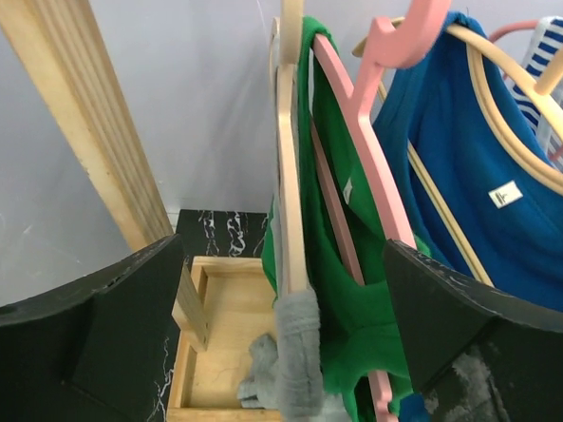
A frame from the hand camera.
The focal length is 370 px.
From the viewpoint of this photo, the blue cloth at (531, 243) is 22.5cm away.
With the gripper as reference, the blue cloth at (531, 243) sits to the right.
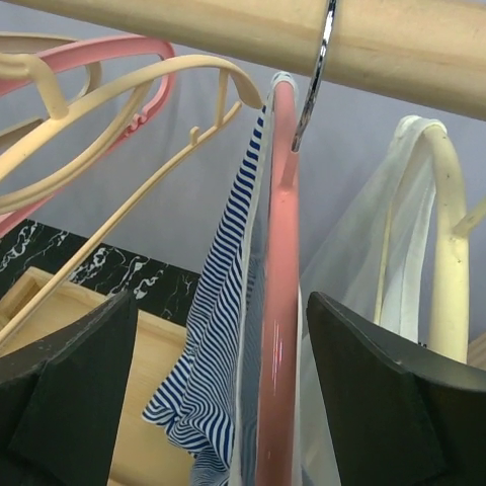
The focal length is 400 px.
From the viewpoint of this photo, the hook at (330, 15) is 10.6cm away.
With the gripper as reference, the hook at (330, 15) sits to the right.
